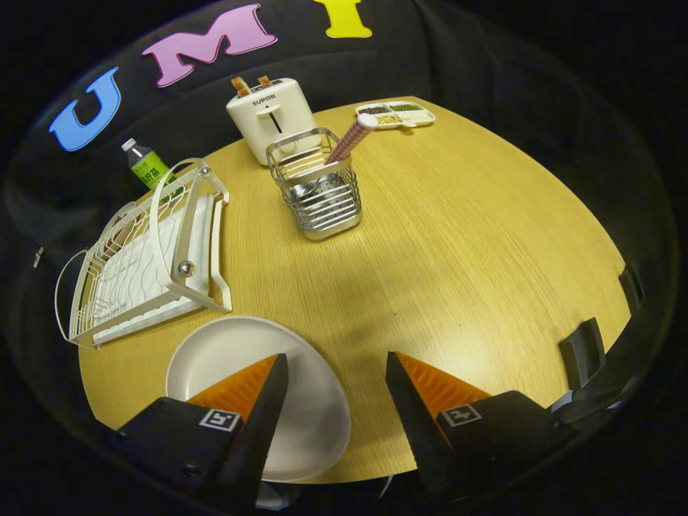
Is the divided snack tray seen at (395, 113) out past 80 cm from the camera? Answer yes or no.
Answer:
No.
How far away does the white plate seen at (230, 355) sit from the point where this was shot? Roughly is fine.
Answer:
18 cm.
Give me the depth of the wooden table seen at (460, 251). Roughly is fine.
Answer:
20 cm.
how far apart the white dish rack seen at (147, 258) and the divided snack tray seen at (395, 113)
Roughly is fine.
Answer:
53 cm.
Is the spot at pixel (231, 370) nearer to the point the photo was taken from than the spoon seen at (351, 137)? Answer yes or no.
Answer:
No.
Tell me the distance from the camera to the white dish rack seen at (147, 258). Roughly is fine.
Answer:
29 cm.
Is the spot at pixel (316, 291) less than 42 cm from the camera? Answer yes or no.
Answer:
Yes.
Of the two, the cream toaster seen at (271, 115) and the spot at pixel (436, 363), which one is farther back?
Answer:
The cream toaster seen at (271, 115).
